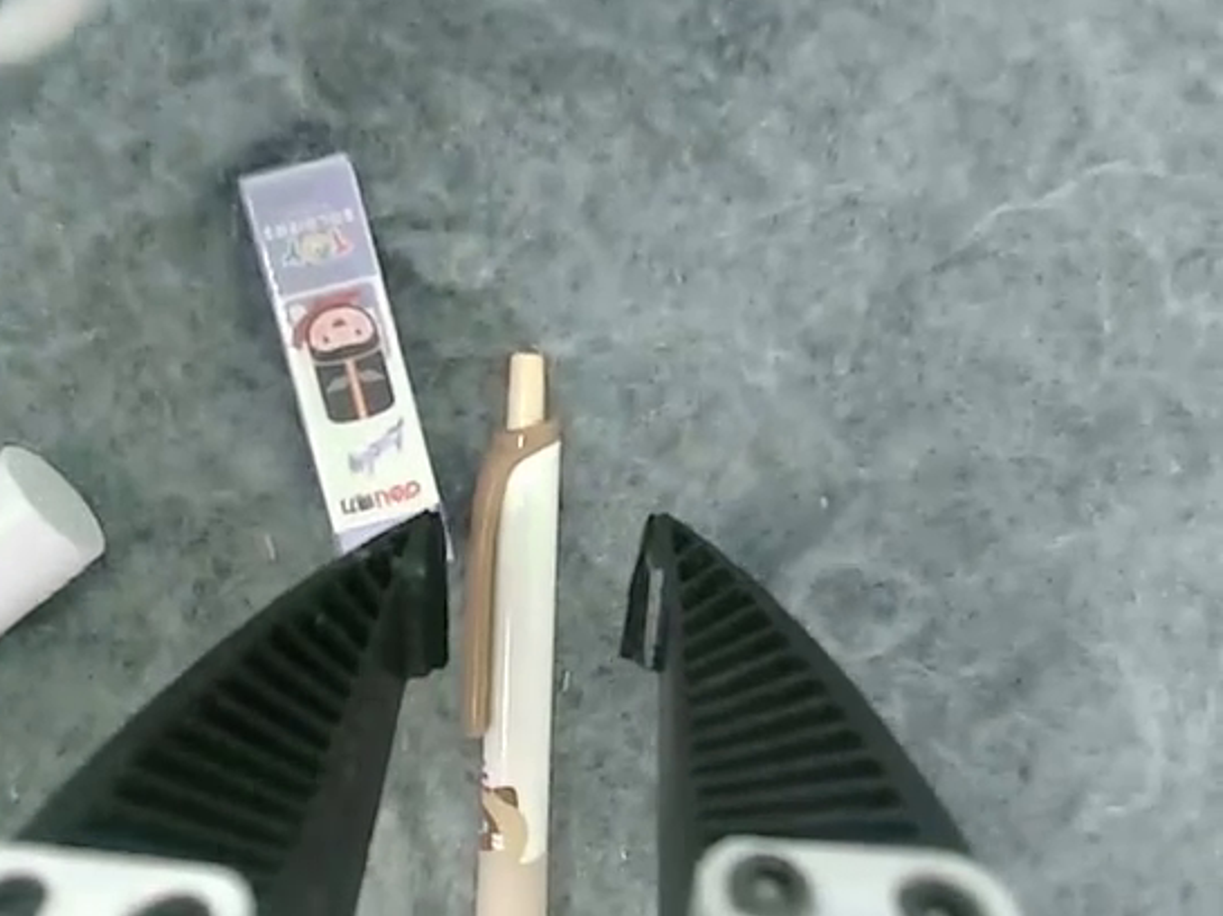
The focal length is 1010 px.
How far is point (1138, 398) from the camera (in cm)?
17.7
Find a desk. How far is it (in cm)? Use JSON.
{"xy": [907, 185], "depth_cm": 16.8}
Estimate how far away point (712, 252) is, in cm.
16.4
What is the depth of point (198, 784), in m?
0.087
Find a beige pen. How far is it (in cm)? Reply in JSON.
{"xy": [517, 497], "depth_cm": 15.3}
